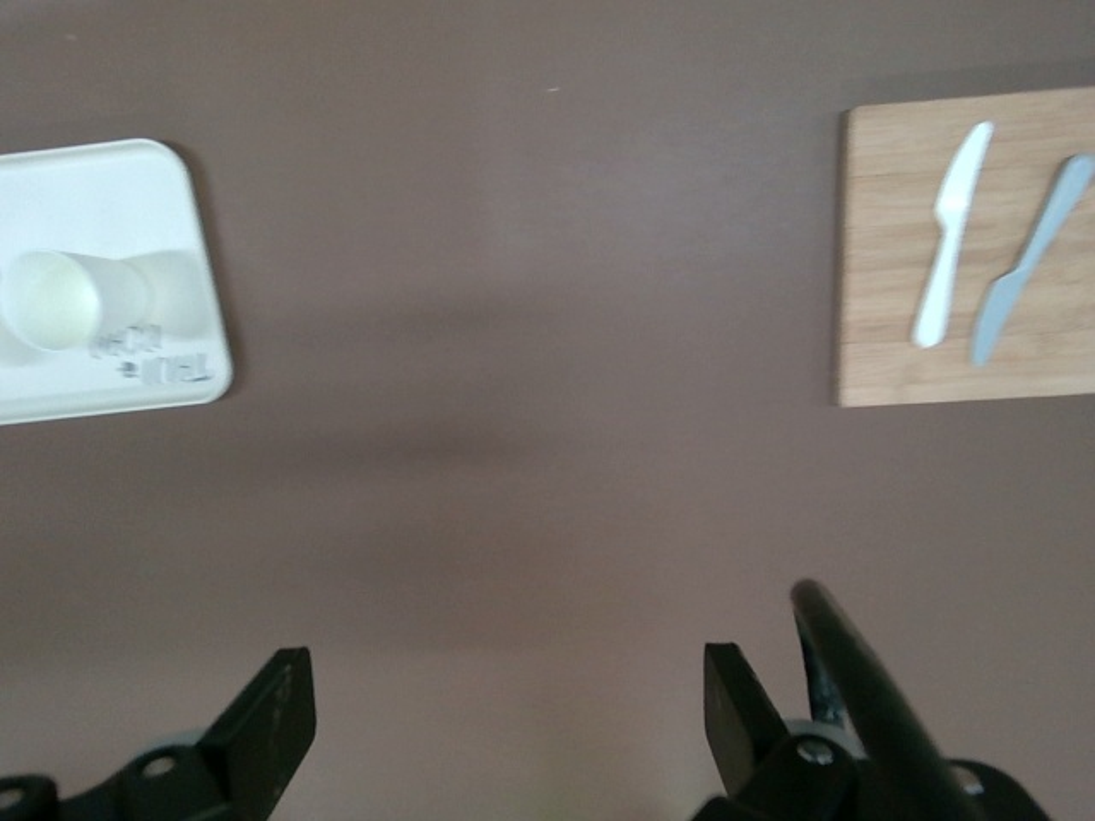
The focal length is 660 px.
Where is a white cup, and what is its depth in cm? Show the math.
Location: (62, 300)
Opposite edges: (76, 255), (76, 346)
Size in the image = 346 - 255 = 91 px
Physical size ≈ 7.1 cm
Distance from the camera = focal length · physical size / size in the image = 660 · 7.1 / 91 = 51.5 cm
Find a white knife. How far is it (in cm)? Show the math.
Location: (960, 180)
Opposite edges: (922, 346), (972, 128)
Size in the image = √((972 - 922)² + (346 - 128)²) = 224 px
Physical size ≈ 16.9 cm
Distance from the camera = focal length · physical size / size in the image = 660 · 16.9 / 224 = 49.8 cm
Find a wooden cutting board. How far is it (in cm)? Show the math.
Location: (899, 146)
Opposite edges: (965, 98), (965, 399)
Size in the image = 399 - 98 = 301 px
Physical size ≈ 23.7 cm
Distance from the camera = focal length · physical size / size in the image = 660 · 23.7 / 301 = 52.0 cm
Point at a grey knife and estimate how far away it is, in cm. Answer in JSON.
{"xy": [998, 298], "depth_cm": 53.1}
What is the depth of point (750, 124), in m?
0.52
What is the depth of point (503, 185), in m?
0.54
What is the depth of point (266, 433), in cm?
59.9
